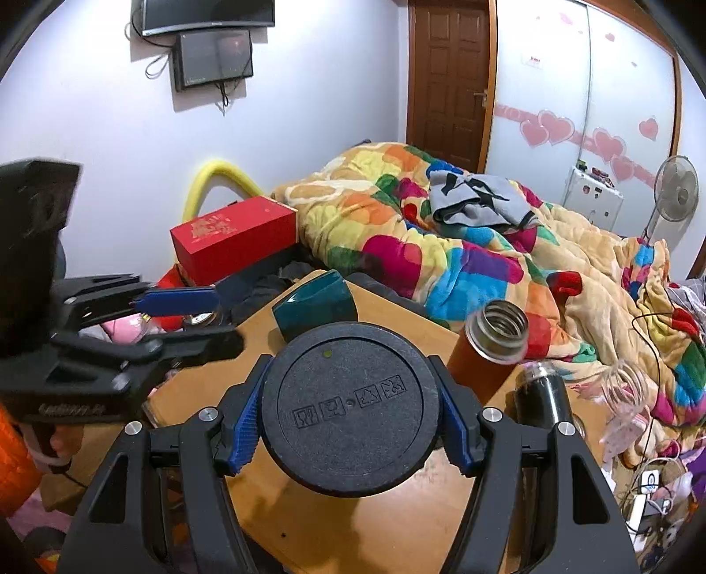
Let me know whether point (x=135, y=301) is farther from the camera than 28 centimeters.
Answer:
no
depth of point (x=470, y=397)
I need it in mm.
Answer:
around 84 millimeters
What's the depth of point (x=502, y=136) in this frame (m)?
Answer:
around 1.531 meters
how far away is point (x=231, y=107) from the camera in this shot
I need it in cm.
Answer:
around 105.7 centimeters
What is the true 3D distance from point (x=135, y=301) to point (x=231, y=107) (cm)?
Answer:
around 138.9 centimeters
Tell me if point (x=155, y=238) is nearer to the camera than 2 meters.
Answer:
yes
